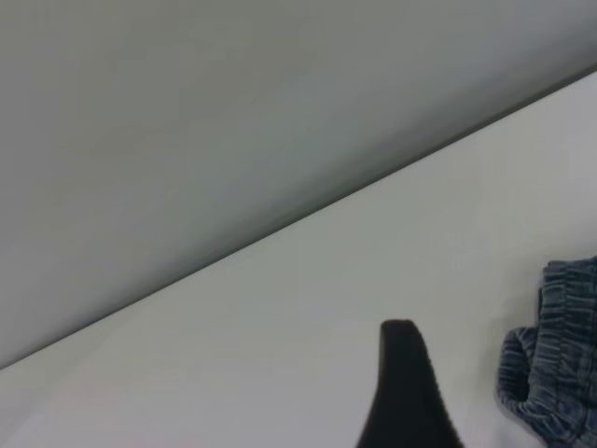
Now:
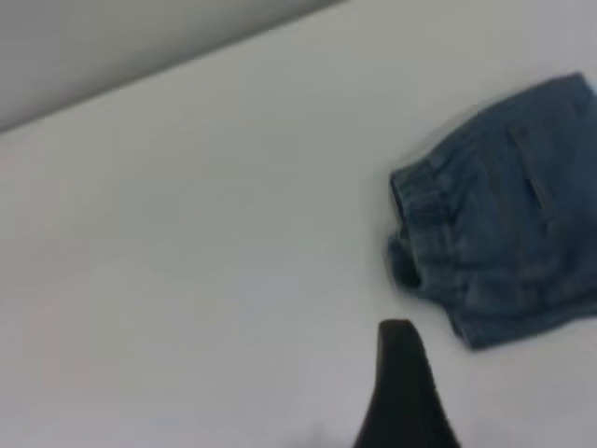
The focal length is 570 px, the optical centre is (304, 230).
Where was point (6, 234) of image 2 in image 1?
out of view
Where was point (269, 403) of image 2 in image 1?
out of view
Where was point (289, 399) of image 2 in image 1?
out of view
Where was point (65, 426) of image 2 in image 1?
out of view
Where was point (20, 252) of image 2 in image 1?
out of view
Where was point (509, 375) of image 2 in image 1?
out of view
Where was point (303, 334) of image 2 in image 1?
out of view
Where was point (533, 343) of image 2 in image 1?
out of view
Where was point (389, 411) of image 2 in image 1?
on the gripper
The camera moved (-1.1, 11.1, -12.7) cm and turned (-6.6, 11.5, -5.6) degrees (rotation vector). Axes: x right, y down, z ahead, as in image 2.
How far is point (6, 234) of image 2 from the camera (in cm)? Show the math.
Same point in image 1: out of view, so can't triangulate
Estimated depth ~ 56.8 cm
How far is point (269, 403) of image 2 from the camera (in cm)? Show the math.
Same point in image 1: out of view, so can't triangulate
Estimated depth ~ 46.0 cm
